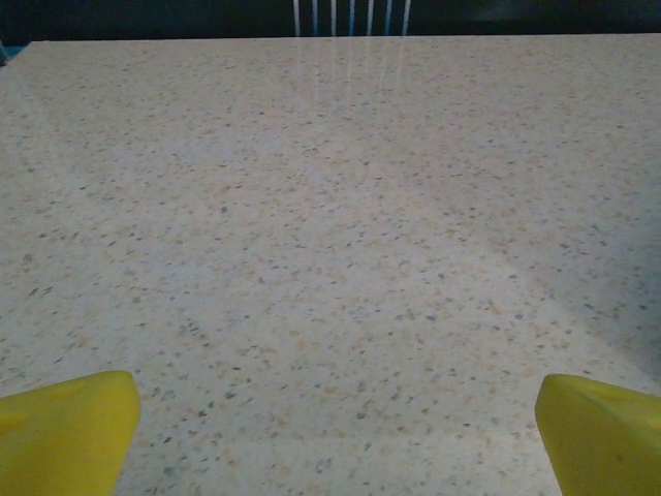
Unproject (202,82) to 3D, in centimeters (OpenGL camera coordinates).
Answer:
(-10.8, 13.9, -33.7)

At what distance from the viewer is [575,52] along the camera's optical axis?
376 millimetres

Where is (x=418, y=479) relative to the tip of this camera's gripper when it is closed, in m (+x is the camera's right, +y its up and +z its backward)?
(0.030, -0.049, -0.049)

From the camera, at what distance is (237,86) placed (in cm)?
33.2

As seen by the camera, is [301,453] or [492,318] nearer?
[301,453]

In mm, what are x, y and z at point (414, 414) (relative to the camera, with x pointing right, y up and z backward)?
(33, -66, -158)

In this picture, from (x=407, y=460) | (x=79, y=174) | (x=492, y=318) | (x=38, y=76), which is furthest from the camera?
(x=38, y=76)

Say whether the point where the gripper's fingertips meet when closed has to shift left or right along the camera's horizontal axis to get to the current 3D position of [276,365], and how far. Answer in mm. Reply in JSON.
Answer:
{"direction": "left", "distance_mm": 24}

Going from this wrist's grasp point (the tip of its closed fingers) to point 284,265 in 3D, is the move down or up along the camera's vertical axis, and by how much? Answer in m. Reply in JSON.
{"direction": "up", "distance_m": 0.025}

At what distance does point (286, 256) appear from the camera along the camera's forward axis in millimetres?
211

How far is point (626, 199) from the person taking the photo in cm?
24.0

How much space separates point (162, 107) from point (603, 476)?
1.093 feet

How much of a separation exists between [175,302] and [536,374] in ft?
0.542

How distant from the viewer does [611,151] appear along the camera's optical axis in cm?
27.3

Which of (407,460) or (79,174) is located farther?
(79,174)

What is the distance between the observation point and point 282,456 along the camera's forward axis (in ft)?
0.484

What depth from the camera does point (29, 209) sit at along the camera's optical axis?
0.235 meters

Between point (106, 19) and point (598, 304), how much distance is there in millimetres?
487

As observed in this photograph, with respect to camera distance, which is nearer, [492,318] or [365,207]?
[492,318]

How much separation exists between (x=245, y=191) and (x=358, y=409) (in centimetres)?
14.5

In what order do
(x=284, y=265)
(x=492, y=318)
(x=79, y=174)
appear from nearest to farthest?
(x=492, y=318), (x=284, y=265), (x=79, y=174)

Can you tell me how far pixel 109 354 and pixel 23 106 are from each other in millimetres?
255

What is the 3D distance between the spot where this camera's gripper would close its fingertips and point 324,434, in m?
0.070

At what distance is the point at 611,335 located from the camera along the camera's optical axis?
180mm

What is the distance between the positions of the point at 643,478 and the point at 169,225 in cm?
22.0

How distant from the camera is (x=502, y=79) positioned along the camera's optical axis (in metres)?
0.341

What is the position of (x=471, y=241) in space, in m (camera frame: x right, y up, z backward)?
(0.077, 0.003, -0.218)
